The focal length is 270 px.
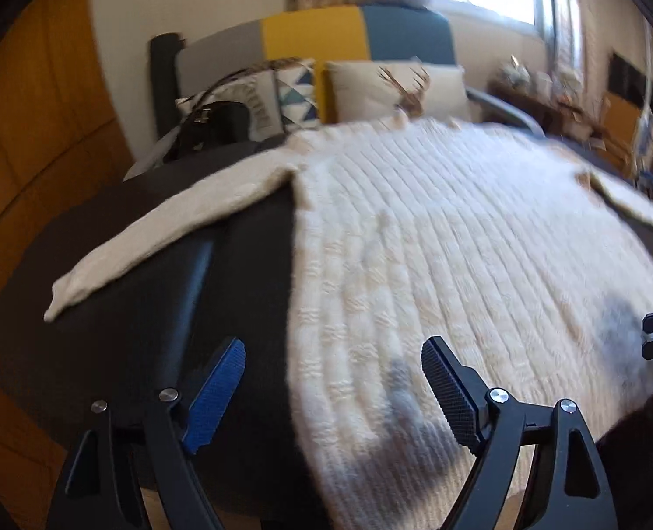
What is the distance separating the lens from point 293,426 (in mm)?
117

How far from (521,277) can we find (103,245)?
42.9 cm

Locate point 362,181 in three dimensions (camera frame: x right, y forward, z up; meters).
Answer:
(0.034, 0.247, 0.080)

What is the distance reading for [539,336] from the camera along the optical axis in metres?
0.120

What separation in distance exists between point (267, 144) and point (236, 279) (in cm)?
27.6

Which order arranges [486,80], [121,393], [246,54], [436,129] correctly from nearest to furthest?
1. [121,393]
2. [436,129]
3. [246,54]
4. [486,80]

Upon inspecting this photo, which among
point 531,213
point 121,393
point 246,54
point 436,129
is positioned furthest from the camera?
point 246,54

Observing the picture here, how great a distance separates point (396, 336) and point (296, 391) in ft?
0.200

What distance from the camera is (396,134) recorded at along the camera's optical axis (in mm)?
328

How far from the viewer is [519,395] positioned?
10.1 centimetres

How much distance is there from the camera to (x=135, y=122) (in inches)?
38.98

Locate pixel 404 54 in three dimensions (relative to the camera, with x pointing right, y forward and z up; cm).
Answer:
(28.0, 73.0, 77.6)

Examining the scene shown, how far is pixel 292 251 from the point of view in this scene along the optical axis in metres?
0.207

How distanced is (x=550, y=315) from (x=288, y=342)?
0.169m

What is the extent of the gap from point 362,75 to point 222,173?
2.269 feet

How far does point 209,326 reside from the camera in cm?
16.9

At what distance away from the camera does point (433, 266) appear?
169 millimetres

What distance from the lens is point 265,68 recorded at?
2.247ft

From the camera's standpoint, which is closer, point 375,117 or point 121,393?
point 121,393

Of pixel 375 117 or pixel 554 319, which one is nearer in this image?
pixel 554 319

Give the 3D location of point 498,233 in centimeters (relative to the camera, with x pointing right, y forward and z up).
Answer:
(13.7, 18.2, 2.5)

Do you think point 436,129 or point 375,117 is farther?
point 375,117
